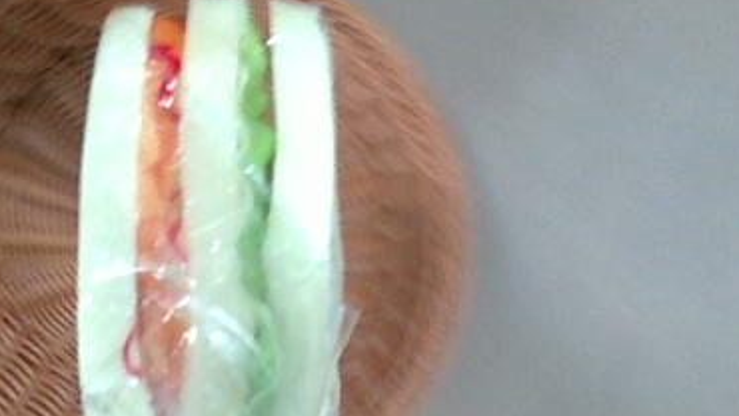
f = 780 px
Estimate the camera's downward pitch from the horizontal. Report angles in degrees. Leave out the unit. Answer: 77
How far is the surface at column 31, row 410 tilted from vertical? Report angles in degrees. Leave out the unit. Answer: 35
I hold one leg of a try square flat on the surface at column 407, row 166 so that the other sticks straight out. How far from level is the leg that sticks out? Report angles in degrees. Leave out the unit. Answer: 29
